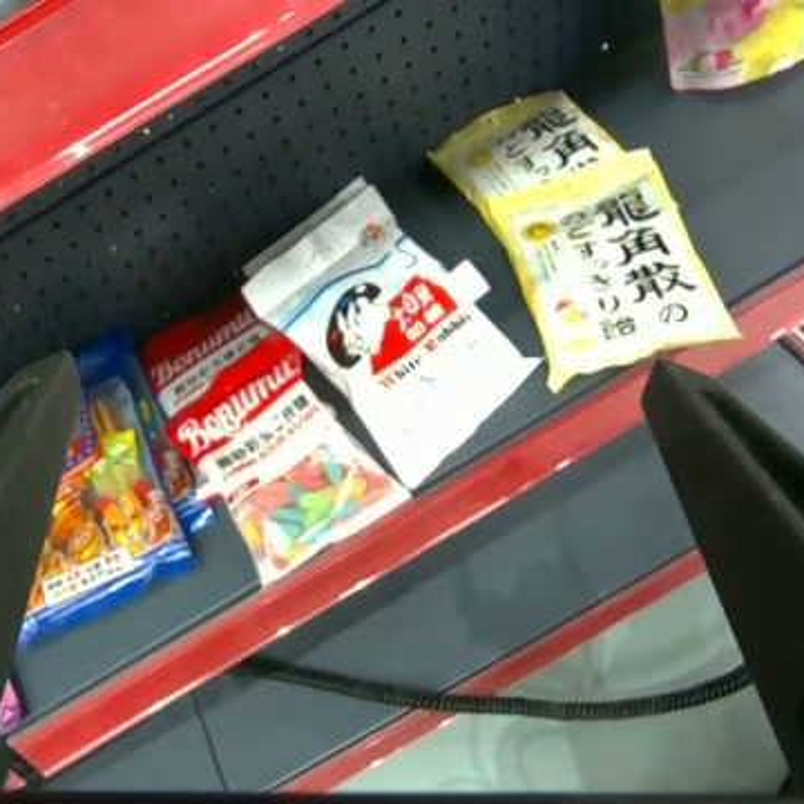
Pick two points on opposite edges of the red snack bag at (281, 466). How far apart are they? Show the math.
Real size ~ 16.2 cm
Edge pixels: (215, 380), (337, 540)
Apparent size = sqrt((337 - 215)**2 + (540 - 380)**2) = 201 px
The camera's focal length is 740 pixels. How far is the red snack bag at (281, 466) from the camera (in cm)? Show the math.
Distance = focal length * real size / apparent size = 740 * 16.2 / 201 = 59.6 cm
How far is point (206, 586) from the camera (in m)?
0.560
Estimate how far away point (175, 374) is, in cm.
65.2
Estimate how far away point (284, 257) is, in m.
0.607
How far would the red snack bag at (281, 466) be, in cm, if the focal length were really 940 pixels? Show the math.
Distance = focal length * real size / apparent size = 940 * 16.2 / 201 = 75.8 cm
